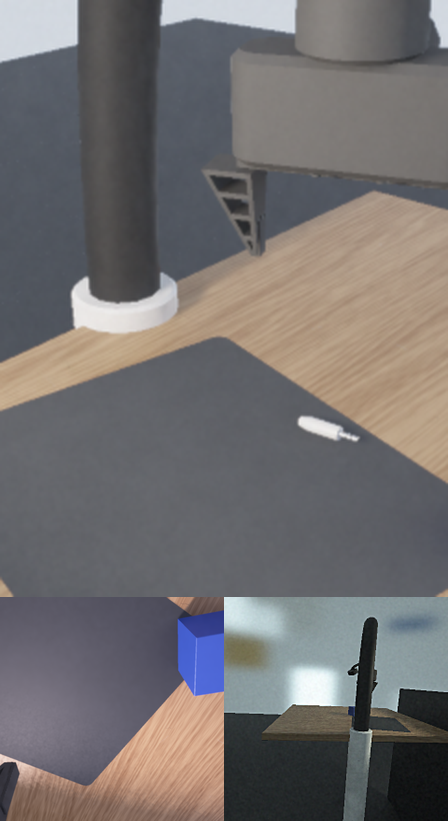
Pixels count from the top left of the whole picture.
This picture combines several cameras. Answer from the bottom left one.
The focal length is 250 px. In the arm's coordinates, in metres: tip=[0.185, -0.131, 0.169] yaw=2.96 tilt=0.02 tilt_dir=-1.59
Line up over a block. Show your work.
Block: at (215, 651)
Where the gripper would land: (109, 645)
Offset right in the image: about 0.083 m
Offset up in the image: about 0.012 m (measured in the arm's xy plane; from this camera angle, the point appears below the landing spot)
Image right, in the arm's axes = (cos(yaw), sin(yaw)) = (cos(2.96), sin(2.96)) = (-0.984, 0.181)
Image up, in the arm's axes = (-sin(yaw), cos(yaw)) = (-0.181, -0.984)
Move = offset right * image right + offset up * image up = 0.083 * (-0.984, 0.181) + 0.012 * (-0.181, -0.984) = (-0.084, 0.003) m
New position = tip + move = (0.185, -0.131) + (-0.084, 0.003) = (0.101, -0.128) m
Distance to move = sqrt((-0.084)^2 + 0.003^2) = 0.084 m
Lined up to begin with (within 0.02 m)? 0.084 >= 0.02, so no
